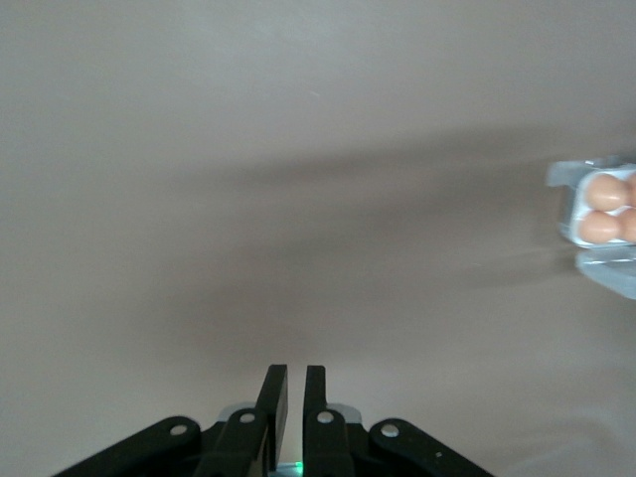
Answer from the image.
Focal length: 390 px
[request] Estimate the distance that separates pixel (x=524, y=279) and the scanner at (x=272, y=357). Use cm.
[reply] The camera can't see the scanner from here.
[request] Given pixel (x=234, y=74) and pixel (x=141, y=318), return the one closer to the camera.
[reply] Pixel (x=234, y=74).
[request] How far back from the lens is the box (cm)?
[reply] 49 centimeters.
